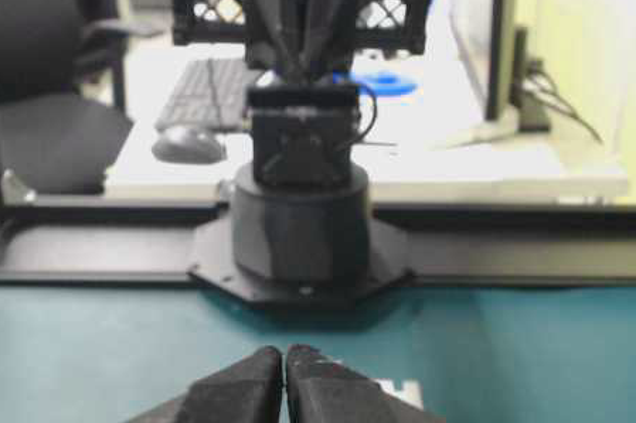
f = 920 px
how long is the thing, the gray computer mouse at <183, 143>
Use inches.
~3.2 inches

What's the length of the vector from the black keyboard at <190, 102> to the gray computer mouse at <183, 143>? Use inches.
~9.4 inches

